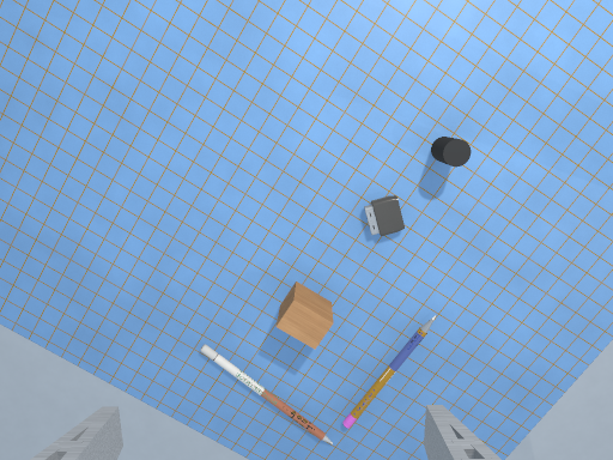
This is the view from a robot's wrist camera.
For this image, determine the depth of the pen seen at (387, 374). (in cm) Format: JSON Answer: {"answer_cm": 38.8}
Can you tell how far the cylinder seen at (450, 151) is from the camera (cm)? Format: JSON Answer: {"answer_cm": 31.4}
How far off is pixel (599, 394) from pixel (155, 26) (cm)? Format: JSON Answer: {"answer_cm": 162.7}
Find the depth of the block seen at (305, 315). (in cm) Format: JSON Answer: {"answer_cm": 34.1}
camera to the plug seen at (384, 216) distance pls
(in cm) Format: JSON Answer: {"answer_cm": 35.1}
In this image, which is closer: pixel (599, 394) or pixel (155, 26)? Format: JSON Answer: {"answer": "pixel (155, 26)"}
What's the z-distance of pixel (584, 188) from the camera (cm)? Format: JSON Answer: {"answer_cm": 35.3}
